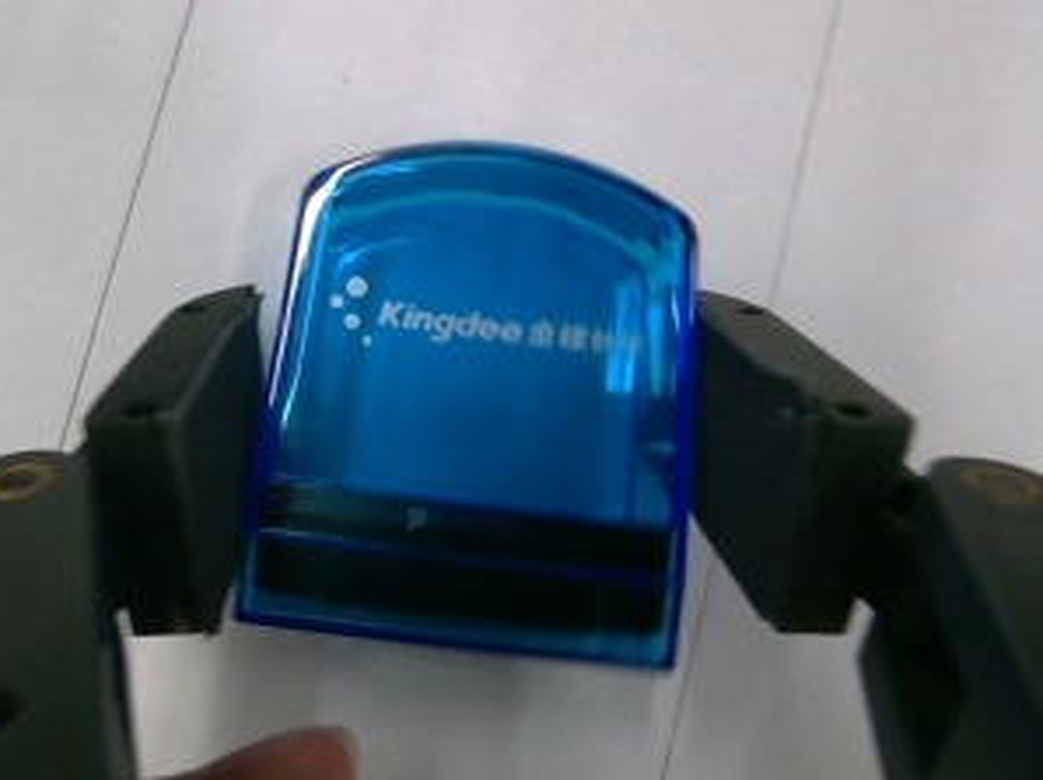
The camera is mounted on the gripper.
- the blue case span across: 4.9 cm
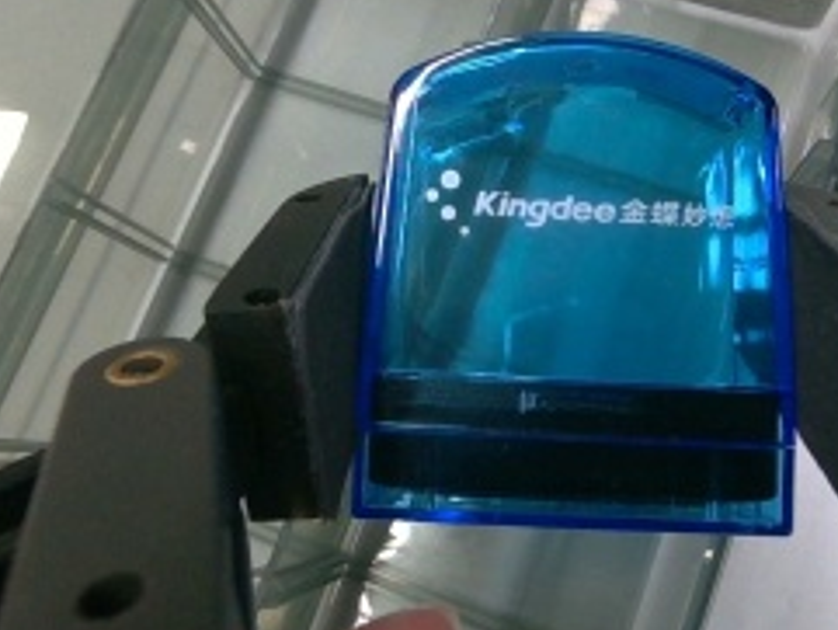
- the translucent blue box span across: 5.1 cm
